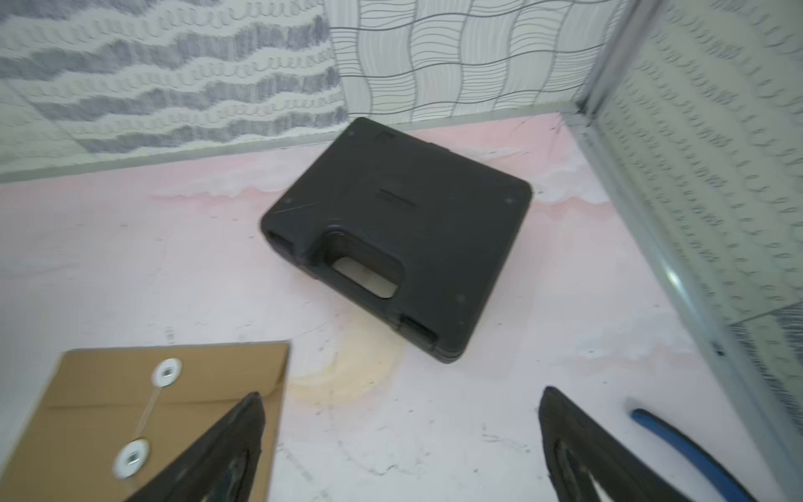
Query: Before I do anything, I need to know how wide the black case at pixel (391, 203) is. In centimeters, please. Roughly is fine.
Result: ~22 cm
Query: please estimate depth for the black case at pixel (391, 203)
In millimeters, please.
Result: ~285 mm
